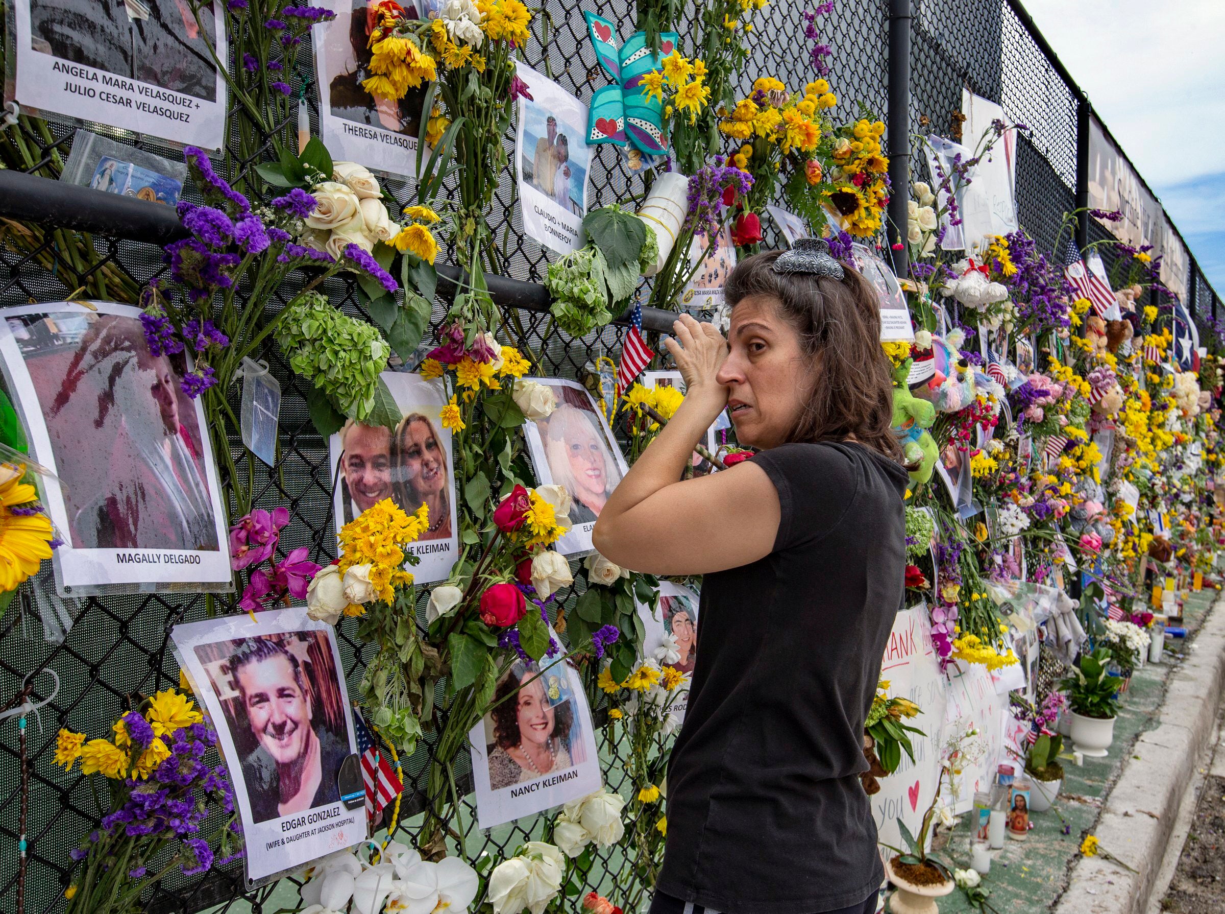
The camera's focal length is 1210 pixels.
Operator: How far away from the viewer does the flower bouquet near <151, 804> sit? Tell me briefly.
Robot: Roughly 116 centimetres.
Operator: what is the distance from camera to the teddy bear near <914, 429> minus the distance to pixel <319, 240>
Answer in a sentence.
Robot: My estimate is 123 centimetres.
Operator: Distance of the black t-shirt near <791, 697> relative to the flower bouquet near <151, 804>? Answer in a sentence.
Robot: My estimate is 66 centimetres.
